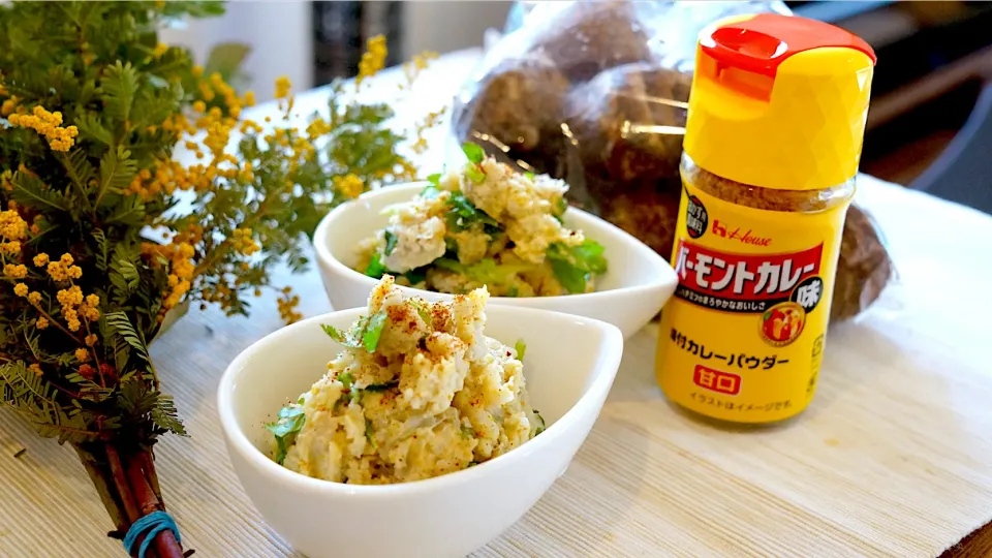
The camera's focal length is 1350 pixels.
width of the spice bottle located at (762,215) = 44 millimetres
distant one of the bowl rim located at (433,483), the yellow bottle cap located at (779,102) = The yellow bottle cap
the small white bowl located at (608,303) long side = 106 millimetres
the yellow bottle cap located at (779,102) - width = 46 millimetres
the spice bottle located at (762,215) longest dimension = 109 millimetres
